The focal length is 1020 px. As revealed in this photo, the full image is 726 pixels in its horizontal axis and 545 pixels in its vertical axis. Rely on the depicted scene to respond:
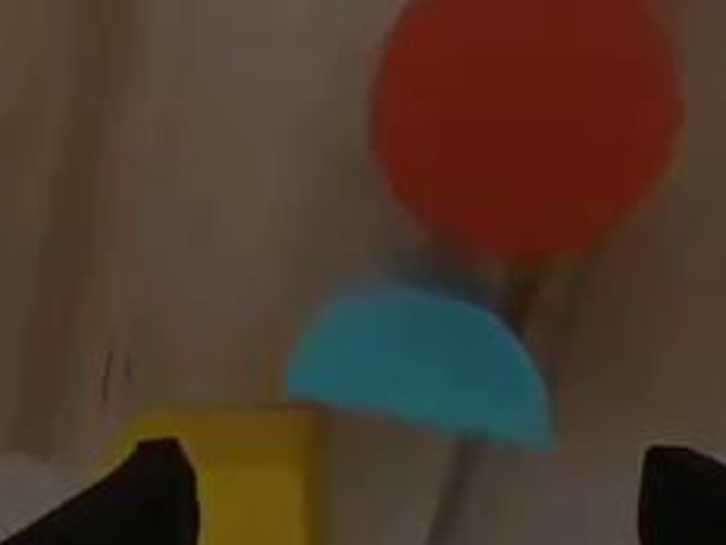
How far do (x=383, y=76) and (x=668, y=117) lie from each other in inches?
1.09

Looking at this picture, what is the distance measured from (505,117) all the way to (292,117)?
0.067 m

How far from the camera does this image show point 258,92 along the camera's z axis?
16.1 cm

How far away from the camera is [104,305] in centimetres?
16.6

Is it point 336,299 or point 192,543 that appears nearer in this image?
point 192,543

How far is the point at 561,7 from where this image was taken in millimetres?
97

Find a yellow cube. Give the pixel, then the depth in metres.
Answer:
[230, 530], 0.138 metres

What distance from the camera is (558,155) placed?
100mm

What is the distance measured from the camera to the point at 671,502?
10.0 cm

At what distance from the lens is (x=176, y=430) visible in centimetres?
15.9

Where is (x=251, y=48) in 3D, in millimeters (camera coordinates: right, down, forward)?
(-17, -35, 160)

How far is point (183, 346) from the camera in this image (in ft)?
0.546

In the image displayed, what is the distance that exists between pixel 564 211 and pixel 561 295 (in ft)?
0.211

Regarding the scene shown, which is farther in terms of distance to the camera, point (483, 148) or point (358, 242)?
point (358, 242)

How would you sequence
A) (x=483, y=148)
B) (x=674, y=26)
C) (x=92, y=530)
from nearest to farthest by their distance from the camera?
(x=92, y=530)
(x=483, y=148)
(x=674, y=26)

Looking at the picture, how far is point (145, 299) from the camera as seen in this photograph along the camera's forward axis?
165 mm

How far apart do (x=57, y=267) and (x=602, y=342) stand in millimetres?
89

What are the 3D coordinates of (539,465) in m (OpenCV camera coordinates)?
(0.029, 0.032, 0.167)

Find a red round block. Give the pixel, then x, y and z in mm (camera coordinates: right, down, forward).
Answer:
[527,104], at (16, -16, 99)

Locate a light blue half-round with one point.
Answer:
(420, 364)
